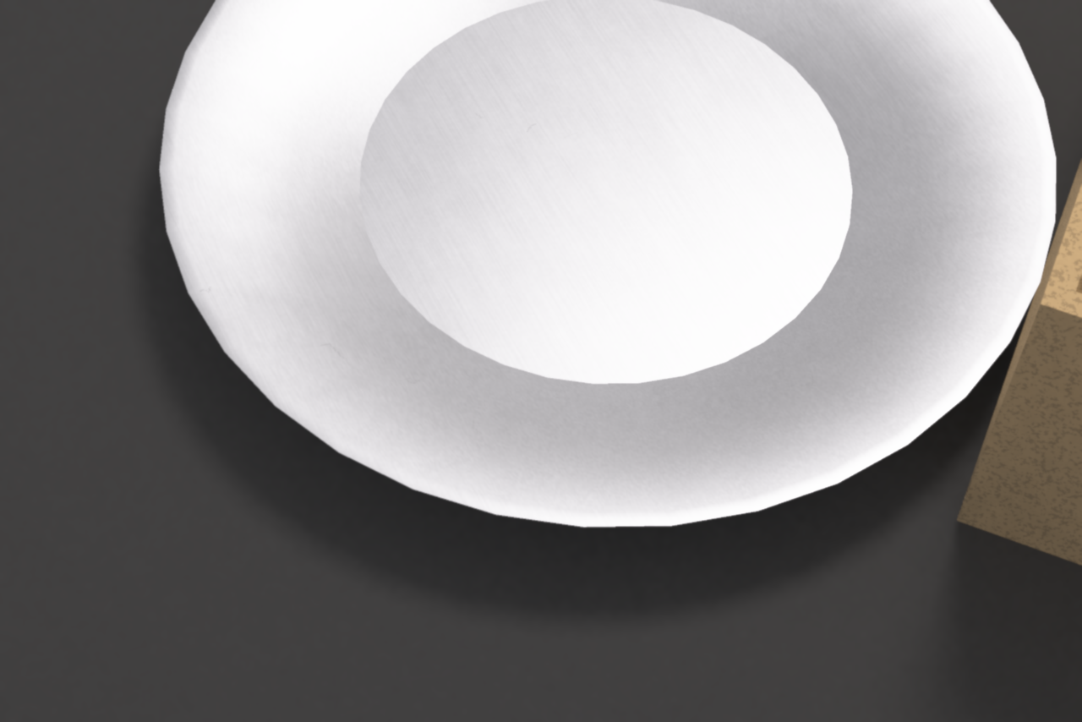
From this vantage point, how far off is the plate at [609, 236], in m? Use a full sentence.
From the look of it, the plate at [609, 236] is 0.419 m from the camera.
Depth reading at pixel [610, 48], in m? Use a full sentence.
From where the picture was taken, pixel [610, 48] is about 0.448 m away.
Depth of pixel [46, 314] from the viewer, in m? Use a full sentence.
In this image, the depth of pixel [46, 314] is roughly 0.411 m.
